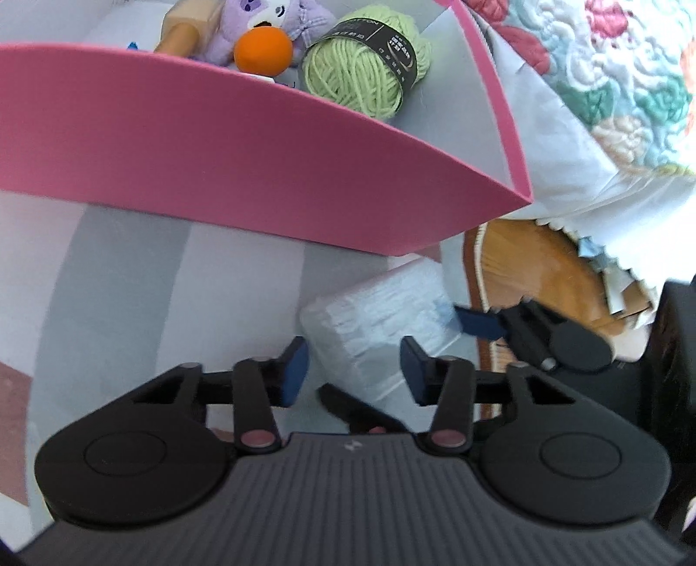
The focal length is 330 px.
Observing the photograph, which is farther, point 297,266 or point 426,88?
point 426,88

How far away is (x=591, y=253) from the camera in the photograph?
46.8 centimetres

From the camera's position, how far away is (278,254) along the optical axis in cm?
18.2

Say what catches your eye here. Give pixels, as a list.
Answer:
- floral quilt [609, 79]

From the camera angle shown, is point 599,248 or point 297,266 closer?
point 297,266

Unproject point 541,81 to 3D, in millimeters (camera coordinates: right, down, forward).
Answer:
(167, -164, 214)

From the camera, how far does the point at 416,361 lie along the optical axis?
0.116 metres

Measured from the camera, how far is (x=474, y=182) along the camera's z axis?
0.123 meters

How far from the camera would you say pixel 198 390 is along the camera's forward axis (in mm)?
80

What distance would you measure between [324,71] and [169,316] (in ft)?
0.548

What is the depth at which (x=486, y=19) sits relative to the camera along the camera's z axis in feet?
0.644

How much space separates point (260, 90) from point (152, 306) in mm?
113

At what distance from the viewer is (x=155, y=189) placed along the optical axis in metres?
0.124

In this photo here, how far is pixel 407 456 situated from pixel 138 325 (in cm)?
13.2

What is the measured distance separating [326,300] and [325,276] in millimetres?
31

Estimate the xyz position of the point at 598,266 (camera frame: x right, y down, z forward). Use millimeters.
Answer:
(527, -3, 547)

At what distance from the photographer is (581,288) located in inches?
18.74

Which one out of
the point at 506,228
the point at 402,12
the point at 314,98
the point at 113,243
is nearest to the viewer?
the point at 314,98
